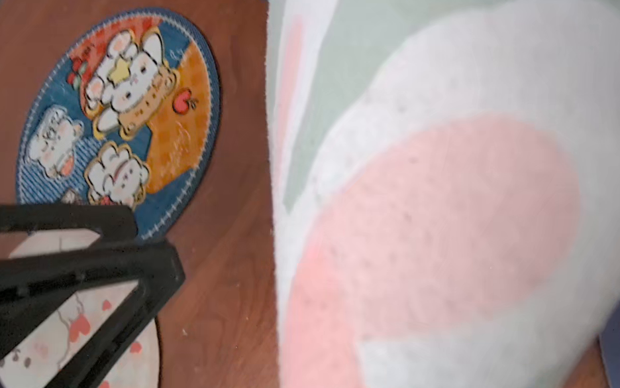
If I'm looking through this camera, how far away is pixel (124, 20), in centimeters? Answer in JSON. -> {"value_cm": 33.5}
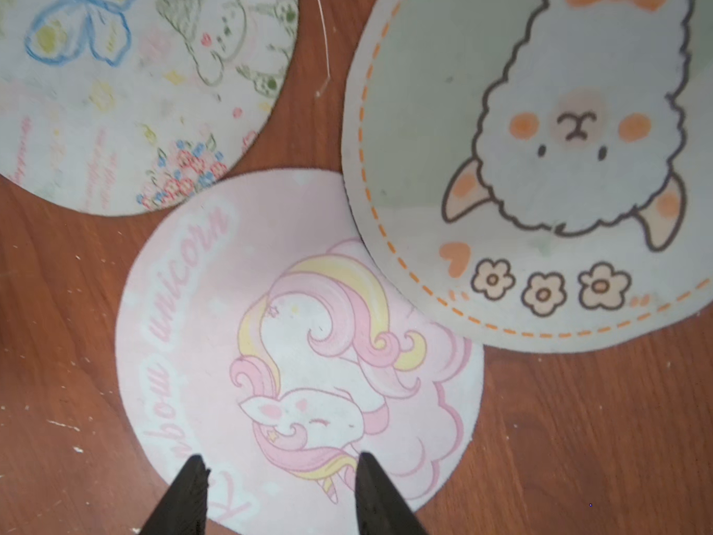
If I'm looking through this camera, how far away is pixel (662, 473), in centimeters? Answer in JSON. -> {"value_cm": 19.3}
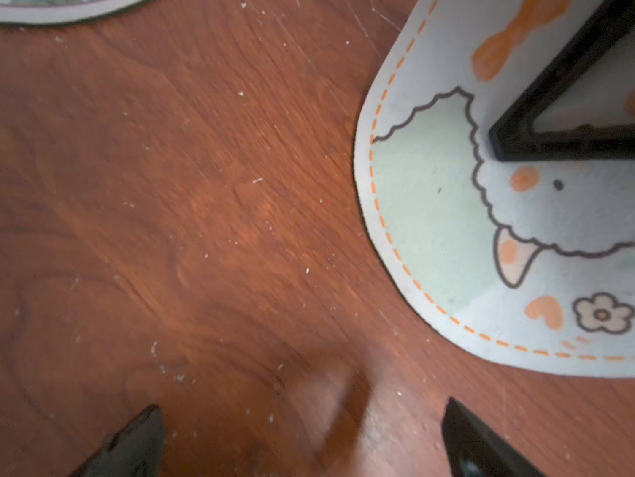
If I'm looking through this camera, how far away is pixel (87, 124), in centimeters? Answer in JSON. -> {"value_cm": 10.7}
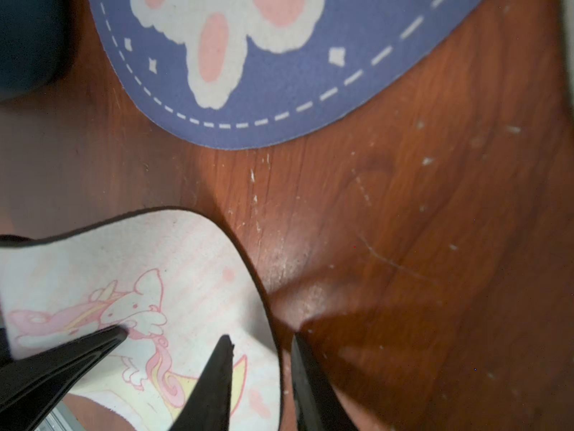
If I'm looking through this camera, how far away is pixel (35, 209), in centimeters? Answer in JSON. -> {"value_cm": 17.8}
